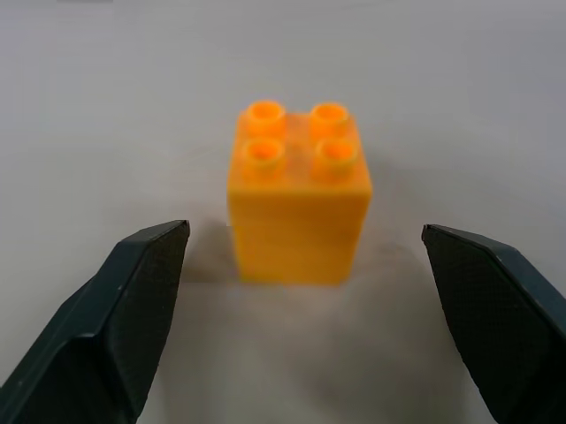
Camera distance of the spot at (202, 239)? Roughly is fine. Say it as you would aloud.

eleven centimetres

What is the distance between the spot at (393, 313) and the spot at (217, 259), measured point to point? Roughly is fine. Say it as you would aloud.

five centimetres

Camera-to-spot at (217, 259) range? Roughly is fine. Say it as you would aloud.

ten centimetres

how far away is the spot at (348, 405) from the camera in this shot
Roughly is fine. Say it as you would aloud.

eight centimetres

Depth estimate for the spot at (402, 252), please. Roughly is fine. Say it as you would aloud.

ten centimetres

What's the length of the vector from the spot at (402, 252) to the spot at (460, 367)? Roughly is fine. Say it as you would aloud.

three centimetres

What's the distance from my viewpoint to the spot at (393, 313)? Roughly is fine. Say it as you would aloud.

nine centimetres

what is distance of the spot at (197, 231) to the camera
Roughly is fine. Say it as you would aloud.

eleven centimetres

